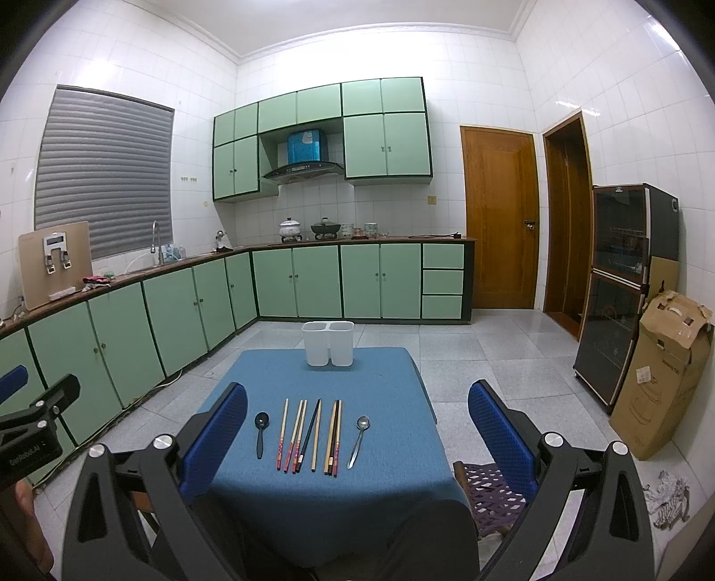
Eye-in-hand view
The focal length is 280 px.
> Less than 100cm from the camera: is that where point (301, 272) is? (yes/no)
No
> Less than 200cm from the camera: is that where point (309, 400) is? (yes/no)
Yes
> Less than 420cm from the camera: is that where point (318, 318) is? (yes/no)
Yes
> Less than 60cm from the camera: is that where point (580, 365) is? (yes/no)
No
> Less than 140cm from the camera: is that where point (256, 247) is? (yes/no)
No
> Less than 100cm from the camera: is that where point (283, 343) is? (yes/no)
No
